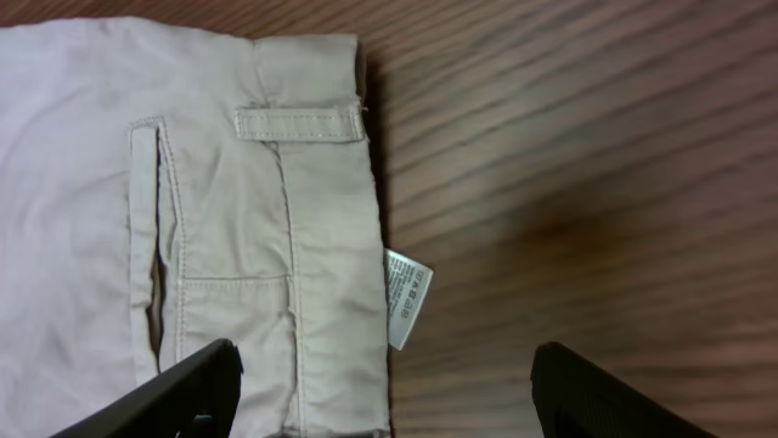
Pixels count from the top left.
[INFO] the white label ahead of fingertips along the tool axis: 63 millimetres
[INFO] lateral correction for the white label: right 9 millimetres
